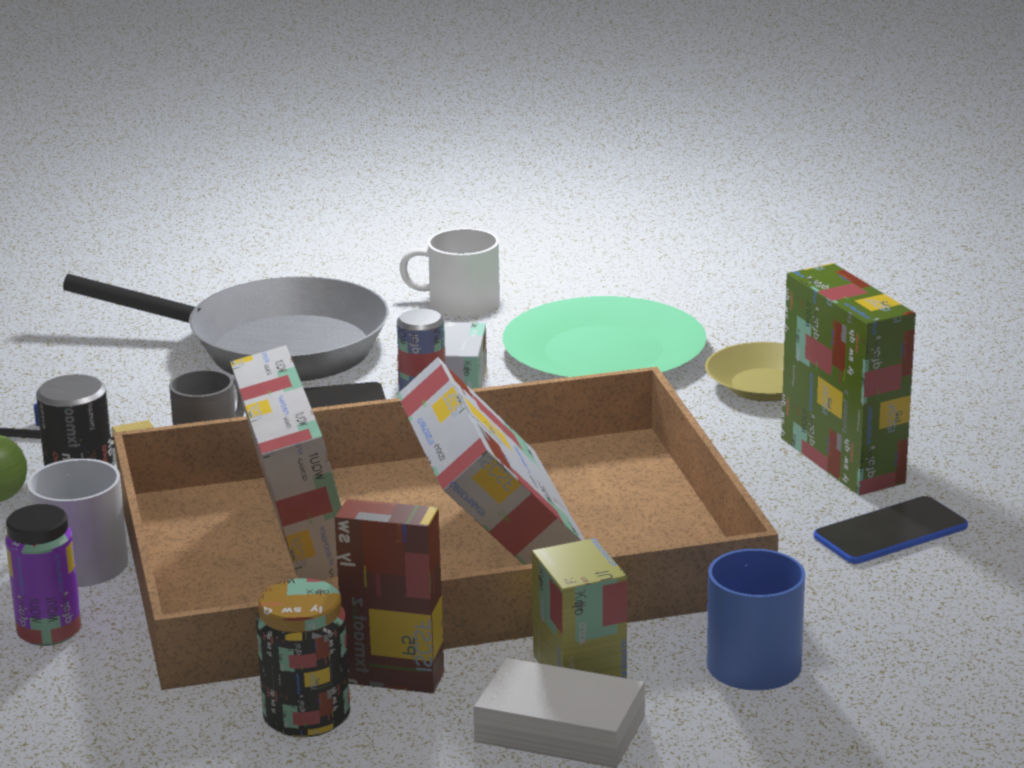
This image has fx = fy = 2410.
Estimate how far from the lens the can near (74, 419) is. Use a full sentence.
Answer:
The can near (74, 419) lies at roughly 8.4 feet from the camera.
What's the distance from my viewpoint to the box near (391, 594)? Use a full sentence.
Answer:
From where the picture was taken, the box near (391, 594) is about 7.2 feet away.
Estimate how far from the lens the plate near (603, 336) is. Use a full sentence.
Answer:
The camera depth at the plate near (603, 336) is 9.6 feet.
